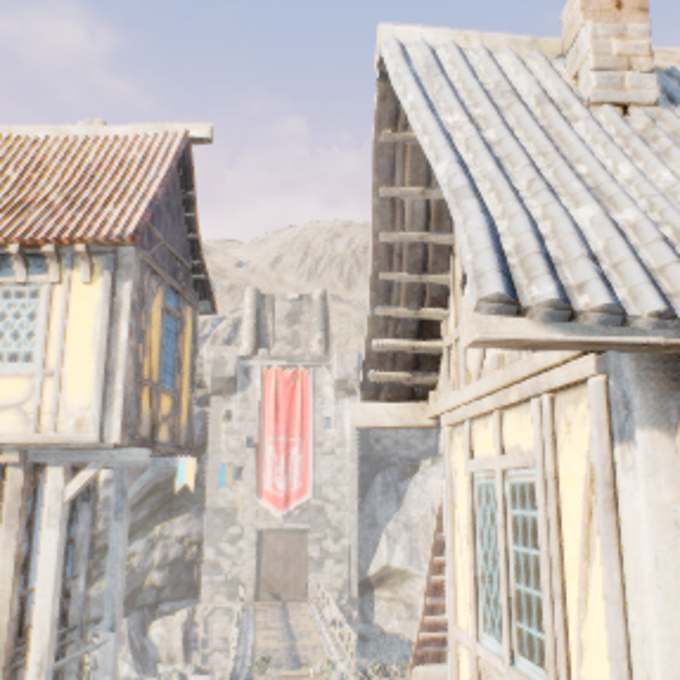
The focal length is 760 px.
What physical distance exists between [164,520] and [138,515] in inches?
67.9

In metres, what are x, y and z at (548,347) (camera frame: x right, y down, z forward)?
(0.98, 0.02, 3.49)

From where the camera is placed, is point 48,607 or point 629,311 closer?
point 629,311

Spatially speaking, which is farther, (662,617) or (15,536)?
(15,536)

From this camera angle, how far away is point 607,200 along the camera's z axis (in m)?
4.22

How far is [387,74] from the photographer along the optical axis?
634 cm

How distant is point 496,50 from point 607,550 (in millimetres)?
4243

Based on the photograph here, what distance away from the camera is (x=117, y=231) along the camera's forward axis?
37.7ft

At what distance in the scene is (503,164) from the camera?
457cm

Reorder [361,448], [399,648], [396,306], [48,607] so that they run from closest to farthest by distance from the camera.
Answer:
[396,306]
[48,607]
[399,648]
[361,448]

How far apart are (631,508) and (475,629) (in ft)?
9.88

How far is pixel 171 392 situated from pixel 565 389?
1018cm

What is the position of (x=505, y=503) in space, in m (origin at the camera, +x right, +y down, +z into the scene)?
(1.25, 1.19, 5.66)

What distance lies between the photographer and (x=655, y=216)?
409 cm

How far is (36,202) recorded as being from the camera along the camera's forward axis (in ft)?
41.0

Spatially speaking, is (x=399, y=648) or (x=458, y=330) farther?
(x=399, y=648)

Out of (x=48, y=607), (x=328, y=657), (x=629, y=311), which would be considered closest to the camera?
(x=629, y=311)

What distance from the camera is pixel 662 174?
4573mm

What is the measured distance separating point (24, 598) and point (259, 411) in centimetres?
3411

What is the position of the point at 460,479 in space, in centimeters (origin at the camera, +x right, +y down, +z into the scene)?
(112, 125, 697)

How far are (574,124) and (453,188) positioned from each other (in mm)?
1610

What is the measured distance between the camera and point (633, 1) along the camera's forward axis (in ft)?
18.4

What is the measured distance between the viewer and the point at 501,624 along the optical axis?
575 centimetres
